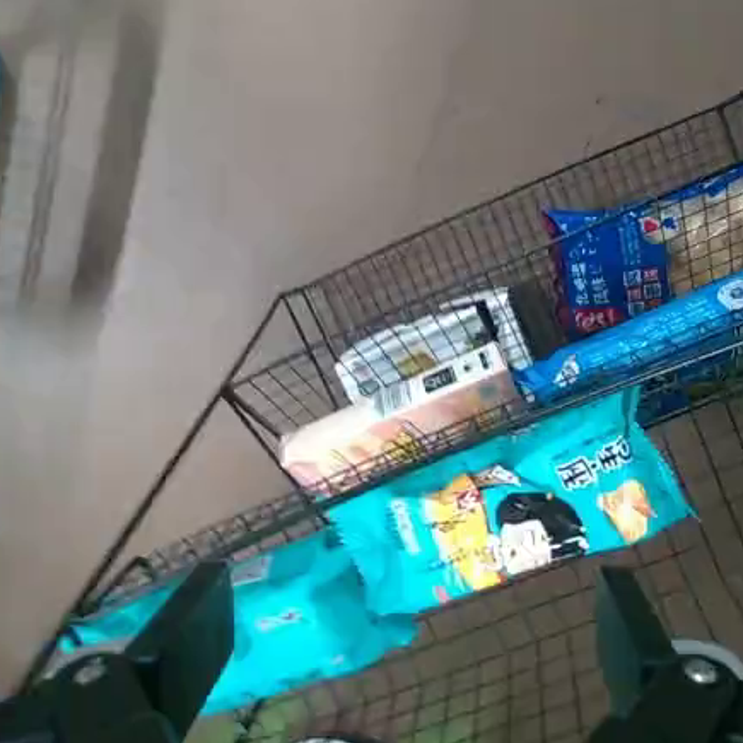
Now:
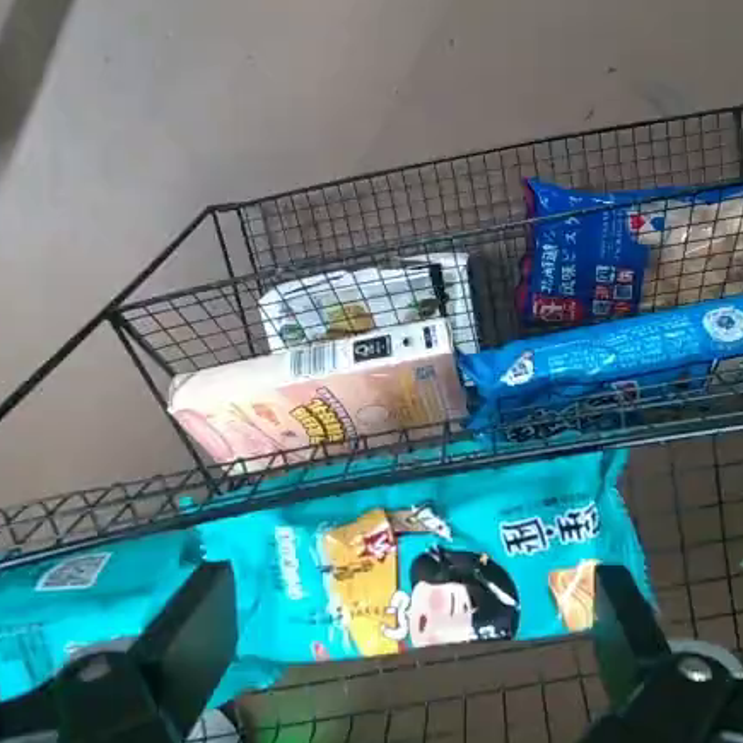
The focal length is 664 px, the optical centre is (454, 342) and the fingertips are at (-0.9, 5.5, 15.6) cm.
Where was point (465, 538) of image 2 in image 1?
[531, 483]
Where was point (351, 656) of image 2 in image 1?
[464, 593]
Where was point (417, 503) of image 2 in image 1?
[490, 463]
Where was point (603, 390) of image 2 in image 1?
[644, 373]
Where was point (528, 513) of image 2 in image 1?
[574, 454]
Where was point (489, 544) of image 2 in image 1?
[550, 484]
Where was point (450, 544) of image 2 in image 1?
[520, 488]
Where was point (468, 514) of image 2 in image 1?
[530, 465]
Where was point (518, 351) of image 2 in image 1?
[563, 356]
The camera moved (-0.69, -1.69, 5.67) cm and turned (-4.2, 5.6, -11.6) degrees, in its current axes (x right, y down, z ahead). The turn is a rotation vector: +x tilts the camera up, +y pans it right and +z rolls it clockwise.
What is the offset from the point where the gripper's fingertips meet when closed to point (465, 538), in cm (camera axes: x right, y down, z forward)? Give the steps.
Same point in image 1: (531, 483)
Lens distortion: small
With the camera's turn undone = (531, 483) rotated by (4.2, -5.6, 11.6) degrees = (441, 438)
Shift in y = 438 - 538 = -100 px
Pixels from centre = 438 - 342 = 96 px
Depth = (focal length * move down - pixels from centre * move ahead) / shift = (664 * (-1.69) - 96 * 5.67) / (-100) = (-1122.16 - 544.32) / (-100) = -1666.48 / (-100) = 16.7 cm
Right of the camera = (x - centre x) * depth / focal length = (465 - 454) * 16.7 / 664 = 0.3 cm
Down from the camera = (y - centre y) * depth / focal length = (538 - 342) * 16.7 / 664 = 4.9 cm
Offset = (right, down, depth) - fingertips = (0.3, 4.9, 16.7) - (-0.9, 5.5, 15.6) = (1.2, -0.6, 1.1) cm
Between the fingers? maybe
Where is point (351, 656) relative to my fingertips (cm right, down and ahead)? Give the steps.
Same point in image 1: (464, 593)
Lens distortion: small
With the camera's turn undone = (464, 593) rotated by (4.2, -5.6, 11.6) degrees = (355, 531)
Shift in y = 531 - 656 = -125 px
Pixels from centre = 531 - 342 = 189 px
Depth = (focal length * move down - pixels from centre * move ahead) / shift = (664 * (-1.69) - 189 * 5.67) / (-125) = (-1122.16 - 1071.63) / (-125) = -2193.79 / (-125) = 17.6 cm
Right of the camera = (x - centre x) * depth / focal length = (351 - 454) * 17.6 / 664 = -2.7 cm
Down from the camera = (y - centre y) * depth / focal length = (656 - 342) * 17.6 / 664 = 8.3 cm
Offset = (right, down, depth) - fingertips = (-2.7, 8.3, 17.6) - (-0.9, 5.5, 15.6) = (-1.8, 2.8, 2.0) cm
Between the fingers? no
